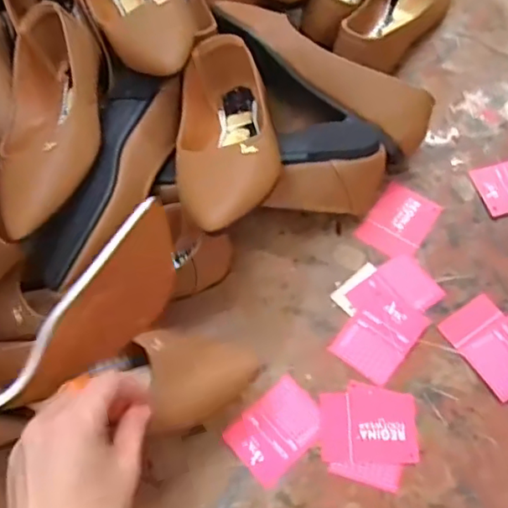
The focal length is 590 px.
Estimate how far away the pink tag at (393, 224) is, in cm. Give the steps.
Edge pixels: (418, 193), (378, 251)
True size across the view ≈ 6.6 cm
Size in pixels = √((418 − 378)² + (251 − 193)²) = 70 px
Depth = focal length × true size ÷ size in pixels = 590 × 6.6 ÷ 70 = 55.6 cm
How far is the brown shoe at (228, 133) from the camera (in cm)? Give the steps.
Edge pixels: (202, 40), (235, 221)
True size across the view ≈ 16.5 cm
Size in pixels = √((235 − 202)² + (221 − 40)²) = 184 px
Depth = focal length × true size ÷ size in pixels = 590 × 16.5 ÷ 184 = 52.9 cm
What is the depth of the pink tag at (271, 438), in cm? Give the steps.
Edge pixels: (244, 465), (311, 397)
True size across the view ≈ 7.6 cm
Size in pixels = √((311 − 244)² + (465 − 397)²) = 95 px
Depth = focal length × true size ÷ size in pixels = 590 × 7.6 ÷ 95 = 47.2 cm
